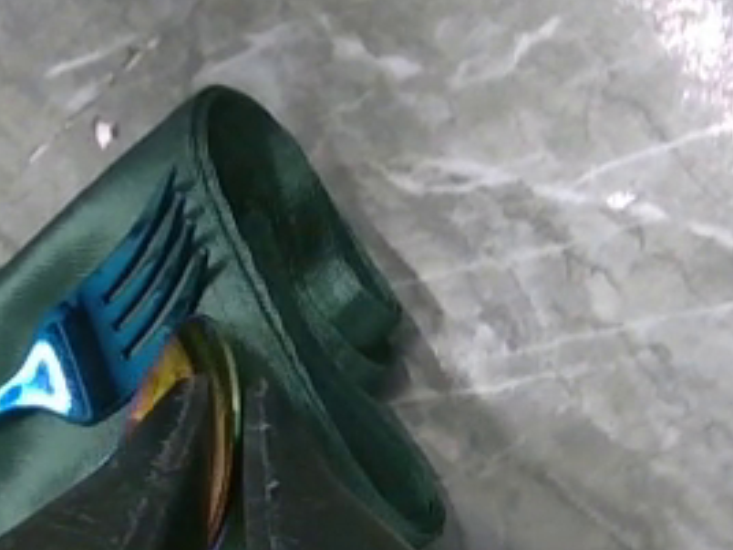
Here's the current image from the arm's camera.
Depth estimate for the fork located at 83,340, please. Report lengths in m. Answer in a sentence. -> Judging by eye, the fork located at 83,340 is 0.185m from the camera.
Let me know the depth of pixel 644,526. Report lengths in m. Answer in a sentence. -> The depth at pixel 644,526 is 0.157m.
Measure the straight-line distance from the fork located at 83,340 to the cloth located at 310,307. Report lengths in m. Answer in a sentence. -> The 3D distance between the fork located at 83,340 and the cloth located at 310,307 comes to 0.045m.
Report the depth value at the cloth located at 310,307. Report lengths in m. Answer in a sentence. -> In camera coordinates, the cloth located at 310,307 has a depth of 0.168m.
Along the viewing direction, how far away is pixel 25,138 (m)? Answer in a sentence. -> The distance from the camera to pixel 25,138 is 0.225m.
